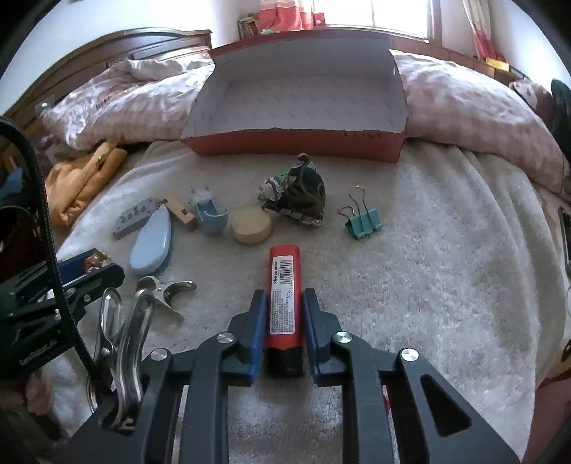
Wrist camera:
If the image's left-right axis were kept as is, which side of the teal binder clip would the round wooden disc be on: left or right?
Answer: Left
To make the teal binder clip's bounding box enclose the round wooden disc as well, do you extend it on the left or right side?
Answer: Left
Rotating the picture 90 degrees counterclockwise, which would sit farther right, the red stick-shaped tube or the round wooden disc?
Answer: The red stick-shaped tube
